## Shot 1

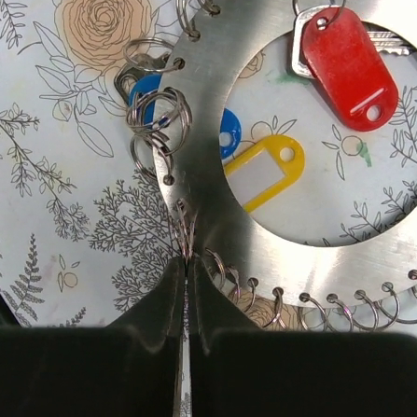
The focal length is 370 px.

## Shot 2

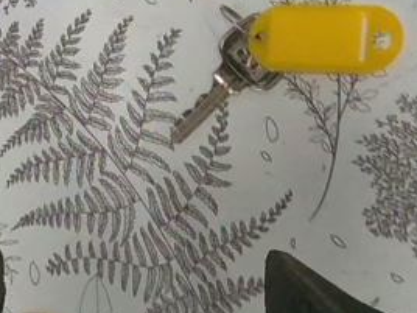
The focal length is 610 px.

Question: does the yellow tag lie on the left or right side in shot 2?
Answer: right

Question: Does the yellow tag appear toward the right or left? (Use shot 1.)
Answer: right

